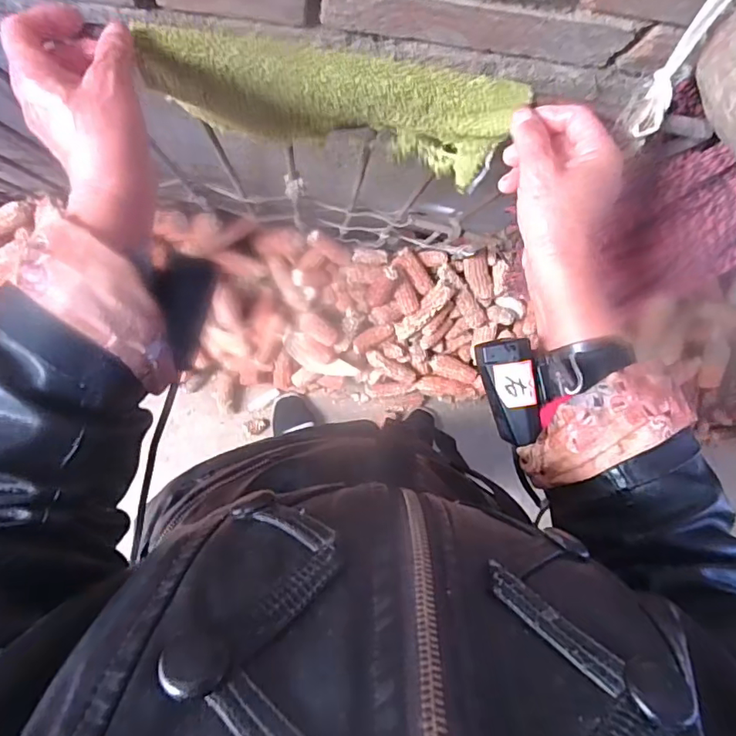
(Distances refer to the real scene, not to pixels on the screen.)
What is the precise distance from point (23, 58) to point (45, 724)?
30.9 centimetres

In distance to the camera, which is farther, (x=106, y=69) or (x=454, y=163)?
(x=454, y=163)

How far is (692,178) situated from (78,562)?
47.4cm

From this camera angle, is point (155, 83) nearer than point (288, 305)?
Yes

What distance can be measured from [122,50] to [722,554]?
42.2 centimetres

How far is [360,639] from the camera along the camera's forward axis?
15.8 cm

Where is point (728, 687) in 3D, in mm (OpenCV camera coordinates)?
(122, 108, 181)

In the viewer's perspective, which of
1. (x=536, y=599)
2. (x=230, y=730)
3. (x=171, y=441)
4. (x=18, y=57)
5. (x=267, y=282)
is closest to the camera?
(x=230, y=730)

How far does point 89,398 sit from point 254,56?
231mm

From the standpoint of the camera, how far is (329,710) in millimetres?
138

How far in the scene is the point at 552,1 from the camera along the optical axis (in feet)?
1.25

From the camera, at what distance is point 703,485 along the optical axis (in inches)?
11.44

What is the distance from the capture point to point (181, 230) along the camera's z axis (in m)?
0.90

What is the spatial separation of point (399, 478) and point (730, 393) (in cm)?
112.3

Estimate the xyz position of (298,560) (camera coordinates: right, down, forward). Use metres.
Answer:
(-0.024, 0.066, 0.184)

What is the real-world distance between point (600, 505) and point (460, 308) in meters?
0.75

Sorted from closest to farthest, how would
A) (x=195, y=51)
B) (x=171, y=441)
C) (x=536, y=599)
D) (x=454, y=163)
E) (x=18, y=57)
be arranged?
(x=536, y=599) < (x=18, y=57) < (x=195, y=51) < (x=454, y=163) < (x=171, y=441)

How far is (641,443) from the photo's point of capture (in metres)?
0.29

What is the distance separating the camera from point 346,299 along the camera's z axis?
1003 millimetres

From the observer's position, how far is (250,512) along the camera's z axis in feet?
0.71

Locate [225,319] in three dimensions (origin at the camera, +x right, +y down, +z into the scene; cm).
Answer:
(-27.0, -9.2, 101.5)

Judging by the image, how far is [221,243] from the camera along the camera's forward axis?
35.77 inches
